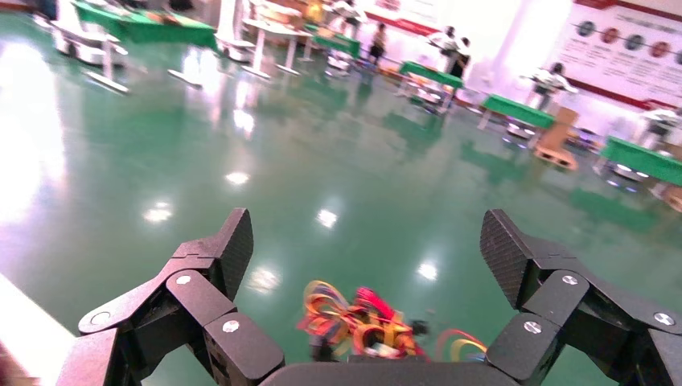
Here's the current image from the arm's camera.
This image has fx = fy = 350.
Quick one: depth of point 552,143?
154.0 in
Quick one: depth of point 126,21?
134.2 in
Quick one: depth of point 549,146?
154.7 in
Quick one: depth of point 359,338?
12.8 in
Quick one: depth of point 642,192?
152.3 in
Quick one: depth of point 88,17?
134.7 in
